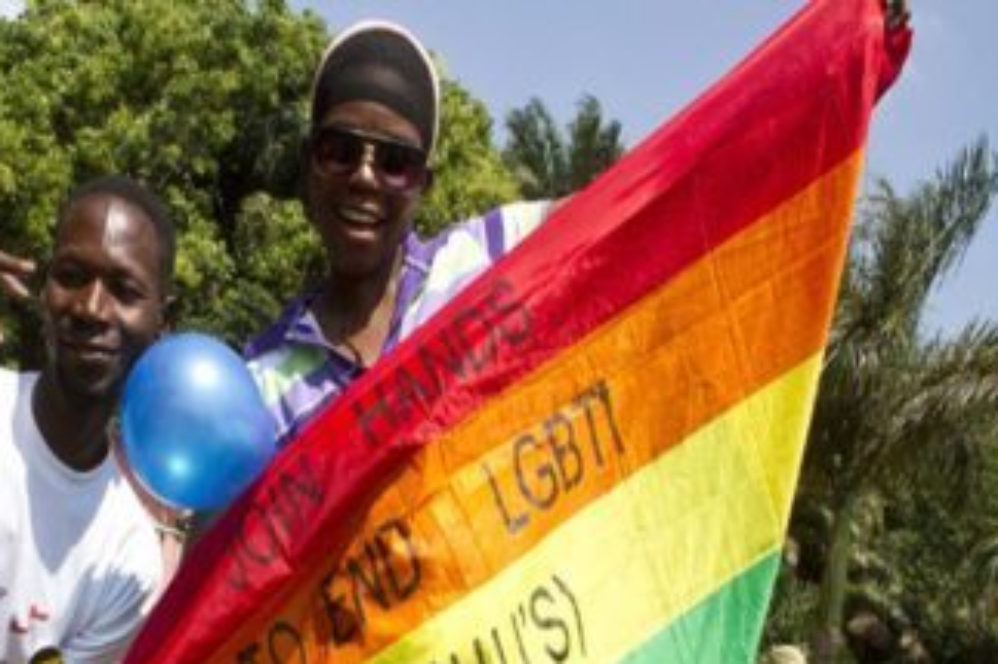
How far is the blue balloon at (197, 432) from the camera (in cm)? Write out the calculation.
Endpoints: (197, 332), (197, 513)
Actual span ≈ 28.6 cm
Span in the image = 513 − 332 = 181 px
Focal length ≈ 1990 px
Distance from the camera = focal length × actual span / span in the image = 1990 × 28.6 / 181 = 314.4 cm
